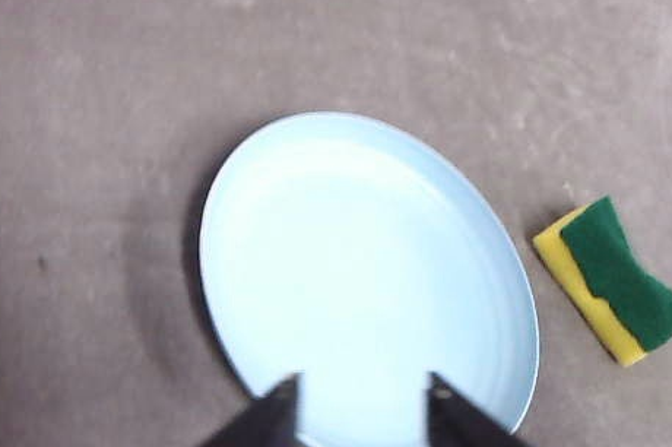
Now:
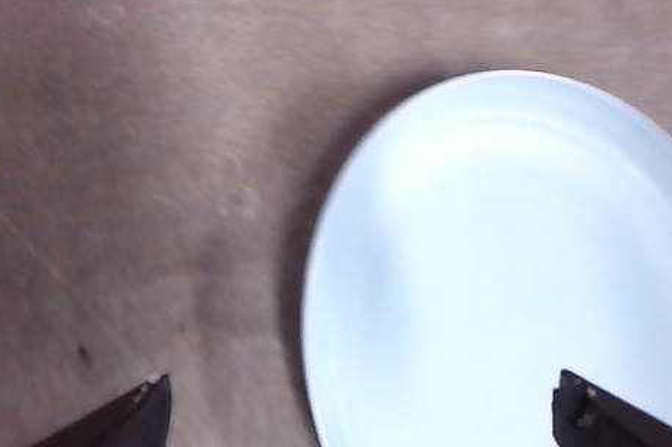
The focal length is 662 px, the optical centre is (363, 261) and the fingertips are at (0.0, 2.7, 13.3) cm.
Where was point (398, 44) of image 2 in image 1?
[269, 104]
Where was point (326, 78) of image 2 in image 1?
[219, 117]
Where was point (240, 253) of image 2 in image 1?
[156, 214]
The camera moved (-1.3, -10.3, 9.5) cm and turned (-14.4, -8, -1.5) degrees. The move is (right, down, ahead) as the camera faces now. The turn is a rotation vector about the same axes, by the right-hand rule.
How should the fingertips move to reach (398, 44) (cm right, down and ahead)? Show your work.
Same point in image 1: (269, 104)
Lens distortion: small
With the camera's turn undone = (269, 104) rotated by (14.4, 8, 1.5) degrees = (365, -86)
Disparity in y = -86 - 44 = -130 px
Pixels from centre = -86 - 261 = -347 px
Depth = (focal length * move down - pixels from centre * move ahead) / disparity = (662 * (-10.3) - (-347) * 9.5) / (-130) = (-6818.6 - (-3296.5)) / (-130) = -3522.1 / (-130) = 27.1 cm
Right of the camera = (x - centre x) * depth / focal length = (398 - 363) * 27.1 / 662 = 1.4 cm
Down from the camera = (y - centre y) * depth / focal length = (44 - 261) * 27.1 / 662 = -8.9 cm
From the fingertips = (right, down, depth) - fingertips = (1.4, -8.9, 27.1) - (0.0, 2.7, 13.3) = (1.4, -11.6, 13.8) cm
Between the fingers? no
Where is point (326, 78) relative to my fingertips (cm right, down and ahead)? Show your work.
Same point in image 1: (219, 117)
Lens distortion: small
With the camera's turn undone = (219, 117) rotated by (14.4, 8, 1.5) degrees = (312, -69)
Disparity in y = -69 - 78 = -147 px
Pixels from centre = -69 - 261 = -330 px
Depth = (focal length * move down - pixels from centre * move ahead) / disparity = (662 * (-10.3) - (-330) * 9.5) / (-147) = (-6818.6 - (-3135)) / (-147) = -3683.6 / (-147) = 25.1 cm
Right of the camera = (x - centre x) * depth / focal length = (326 - 363) * 25.1 / 662 = -1.4 cm
Down from the camera = (y - centre y) * depth / focal length = (78 - 261) * 25.1 / 662 = -6.9 cm
From the fingertips = (right, down, depth) - fingertips = (-1.4, -6.9, 25.1) - (0.0, 2.7, 13.3) = (-1.4, -9.6, 11.8) cm
Between the fingers? no
